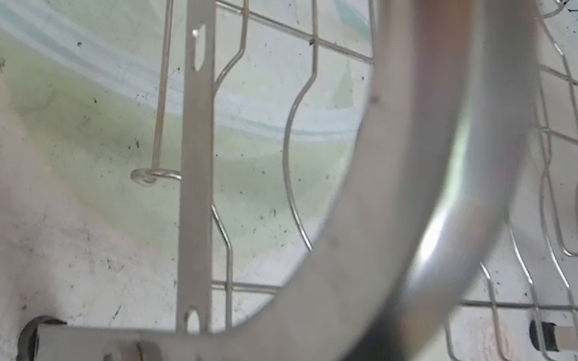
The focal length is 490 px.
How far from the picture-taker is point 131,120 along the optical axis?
189 millimetres

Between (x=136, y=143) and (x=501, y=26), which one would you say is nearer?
(x=501, y=26)

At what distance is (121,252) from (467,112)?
15.1 centimetres

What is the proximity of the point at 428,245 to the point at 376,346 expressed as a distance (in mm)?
12

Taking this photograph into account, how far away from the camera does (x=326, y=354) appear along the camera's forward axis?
0.060 meters

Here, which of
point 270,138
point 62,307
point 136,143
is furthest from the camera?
point 270,138

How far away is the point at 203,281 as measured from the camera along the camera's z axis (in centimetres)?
10.4

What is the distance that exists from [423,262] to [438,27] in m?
0.022

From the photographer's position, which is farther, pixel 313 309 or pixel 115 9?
pixel 115 9

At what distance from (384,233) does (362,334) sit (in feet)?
0.034

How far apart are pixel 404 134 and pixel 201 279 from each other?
0.203 feet

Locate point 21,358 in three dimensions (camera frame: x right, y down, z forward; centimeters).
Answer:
(-8.4, 5.3, 14.8)

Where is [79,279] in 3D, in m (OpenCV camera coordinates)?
(-0.073, 0.033, 0.166)

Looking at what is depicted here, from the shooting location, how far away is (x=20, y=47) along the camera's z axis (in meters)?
0.160

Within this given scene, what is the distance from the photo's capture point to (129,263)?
0.590 ft

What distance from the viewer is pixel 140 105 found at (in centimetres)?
19.3

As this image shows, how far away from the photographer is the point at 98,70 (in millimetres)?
181

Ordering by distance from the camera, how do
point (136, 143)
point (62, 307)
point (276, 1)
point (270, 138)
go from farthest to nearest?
point (276, 1) → point (270, 138) → point (136, 143) → point (62, 307)

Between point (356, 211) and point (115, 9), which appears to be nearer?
point (356, 211)

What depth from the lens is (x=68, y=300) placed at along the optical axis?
0.532 ft

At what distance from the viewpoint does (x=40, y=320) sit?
15.4 centimetres

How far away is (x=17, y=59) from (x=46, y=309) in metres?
0.083

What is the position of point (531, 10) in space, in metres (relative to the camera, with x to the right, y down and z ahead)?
(0.024, -0.017, 0.058)
